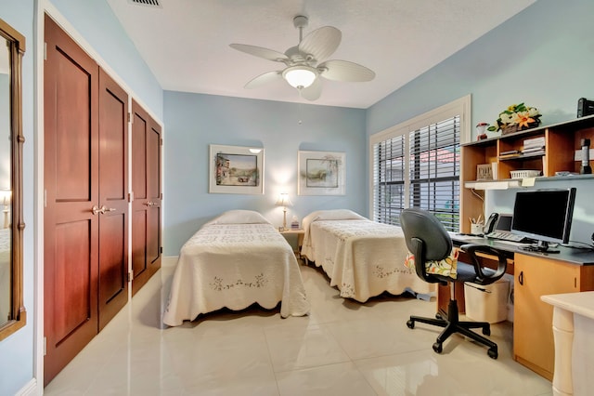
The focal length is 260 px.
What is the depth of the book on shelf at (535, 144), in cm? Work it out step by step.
Edge pixels: (523, 143), (545, 142)
Physical size ≈ 16.8 cm
Size in pixels = √((545 − 523)² + (143 − 142)²) = 22 px
Depth = focal length × physical size ÷ size in pixels = 260 × 16.8 ÷ 22 = 198.5 cm
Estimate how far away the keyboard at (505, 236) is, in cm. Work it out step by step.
Edge pixels: (485, 235), (530, 241)
Physical size ≈ 38.5 cm
Size in pixels = √((530 − 485)² + (241 − 235)²) = 45 px
Depth = focal length × physical size ÷ size in pixels = 260 × 38.5 ÷ 45 = 222.4 cm
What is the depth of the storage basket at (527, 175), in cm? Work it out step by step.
Edge pixels: (510, 174), (540, 174)
Physical size ≈ 24.4 cm
Size in pixels = 540 − 510 = 30 px
Depth = focal length × physical size ÷ size in pixels = 260 × 24.4 ÷ 30 = 211.5 cm
